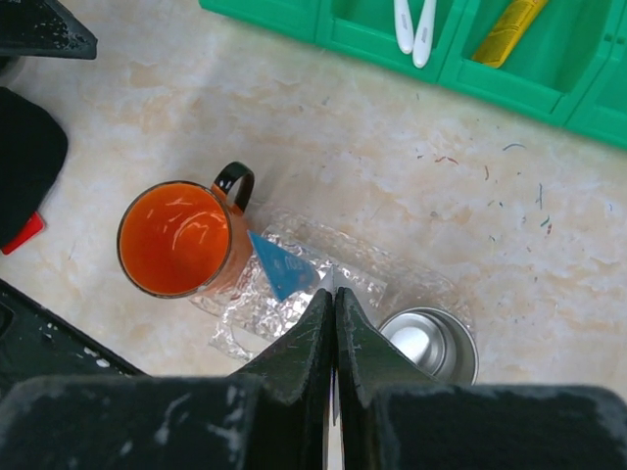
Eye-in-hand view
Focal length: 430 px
> In this picture, how far from the camera is the surface at x=499, y=131?
Depth: 39.8 cm.
> Measure how far the surface at x=401, y=40 and the surface at x=308, y=144 are from each other.
That's roughly 12.6 cm.
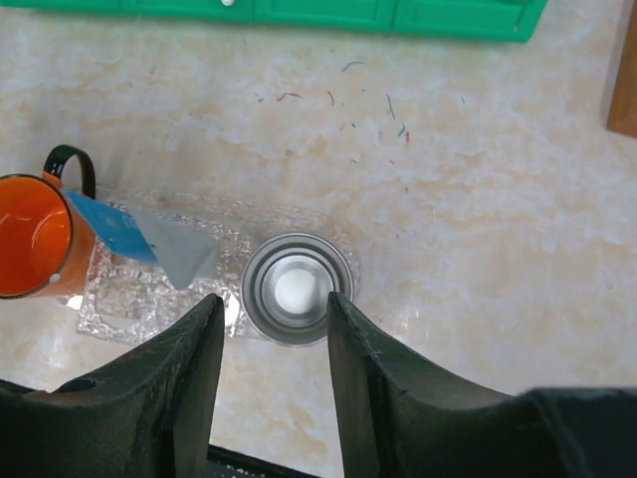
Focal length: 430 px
> In this picture, how far from the camera is the surface at x=149, y=446?
Depth: 6.3 cm.
> Measure how far the surface at x=536, y=83 and the surface at x=409, y=310 are from each other.
That's roughly 24.2 cm.
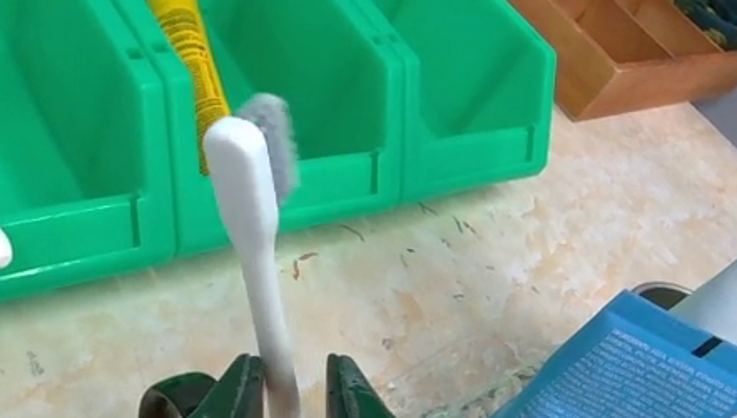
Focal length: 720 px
> In this picture, how far from the camera is the surface at x=557, y=383?
Depth: 17.3 cm.
> Measure how far the surface at x=366, y=139 and the surface at x=727, y=2 are from each other.
That's roughly 50.5 cm.
